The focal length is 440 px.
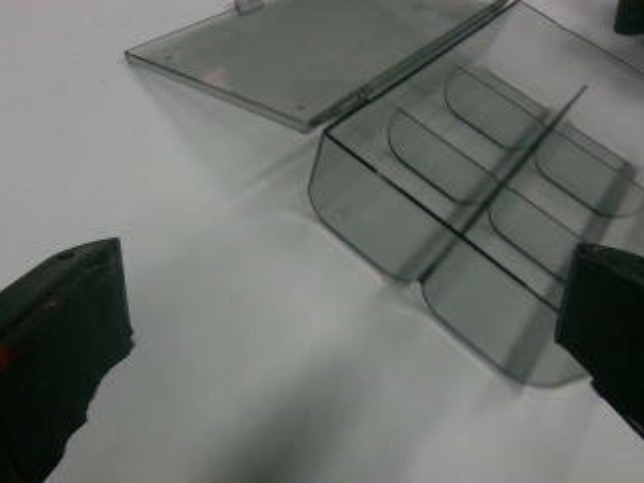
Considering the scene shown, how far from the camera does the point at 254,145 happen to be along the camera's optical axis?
0.686 ft

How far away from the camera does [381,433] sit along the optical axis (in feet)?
0.494

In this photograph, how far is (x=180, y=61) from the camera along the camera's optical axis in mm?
231

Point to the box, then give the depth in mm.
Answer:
(518,190), 231 mm

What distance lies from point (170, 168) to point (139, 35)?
0.322 feet

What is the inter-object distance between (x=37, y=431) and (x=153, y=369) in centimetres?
8.8

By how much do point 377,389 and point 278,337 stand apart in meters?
0.040

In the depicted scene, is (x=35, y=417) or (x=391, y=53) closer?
(x=35, y=417)

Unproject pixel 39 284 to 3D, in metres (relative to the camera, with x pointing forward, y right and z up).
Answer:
(0.066, -0.044, -0.007)

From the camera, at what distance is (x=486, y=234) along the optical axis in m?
0.208

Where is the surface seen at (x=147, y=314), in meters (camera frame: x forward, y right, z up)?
(0.154, -0.063, -0.026)

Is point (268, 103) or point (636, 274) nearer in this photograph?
point (636, 274)

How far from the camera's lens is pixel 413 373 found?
0.542ft

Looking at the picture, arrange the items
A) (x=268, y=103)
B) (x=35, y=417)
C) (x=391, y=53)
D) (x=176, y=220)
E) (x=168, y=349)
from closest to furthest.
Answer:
(x=35, y=417) < (x=168, y=349) < (x=176, y=220) < (x=268, y=103) < (x=391, y=53)

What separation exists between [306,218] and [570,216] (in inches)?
5.49

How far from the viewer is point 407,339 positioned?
17.2cm

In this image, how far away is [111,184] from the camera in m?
0.180

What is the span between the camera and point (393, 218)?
0.533 ft
